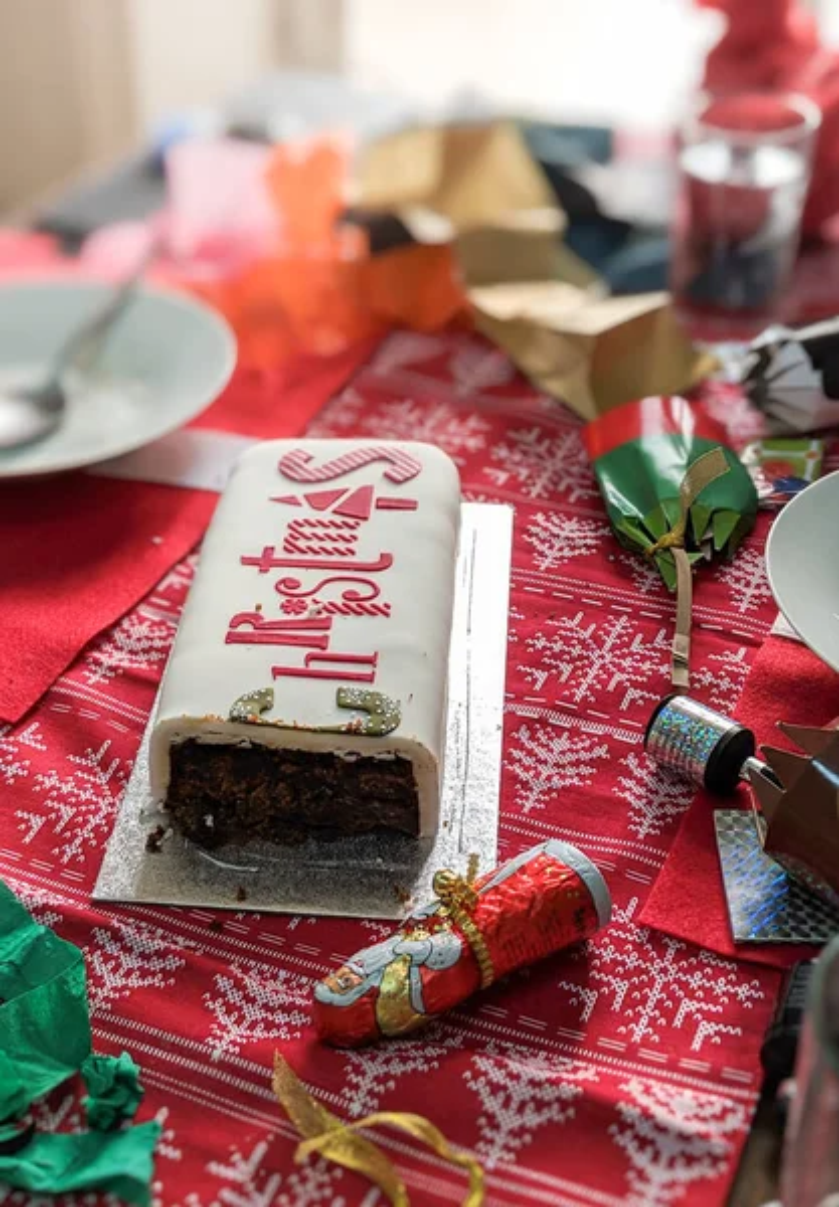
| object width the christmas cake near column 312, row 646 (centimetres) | 9.3 |
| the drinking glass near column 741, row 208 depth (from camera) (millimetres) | 1001 |
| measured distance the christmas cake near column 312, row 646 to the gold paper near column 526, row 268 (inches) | 14.2 |
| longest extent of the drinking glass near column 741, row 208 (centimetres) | 11.6 |
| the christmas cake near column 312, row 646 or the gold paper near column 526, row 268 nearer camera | christmas cake |
